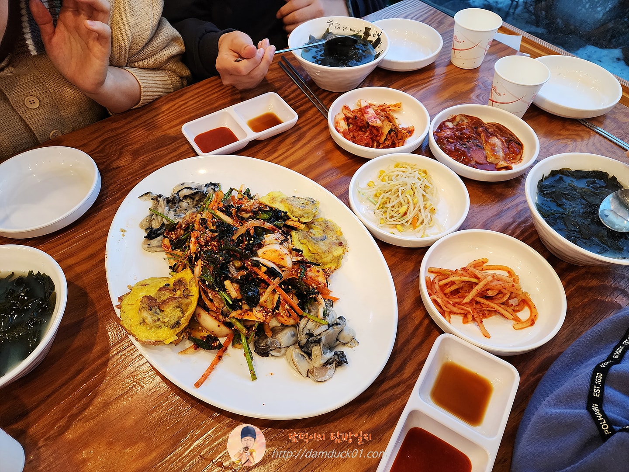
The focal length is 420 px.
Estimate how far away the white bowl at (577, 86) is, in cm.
65.3
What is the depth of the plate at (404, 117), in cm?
60.3
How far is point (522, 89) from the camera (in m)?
0.561
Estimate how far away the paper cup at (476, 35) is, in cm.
68.2
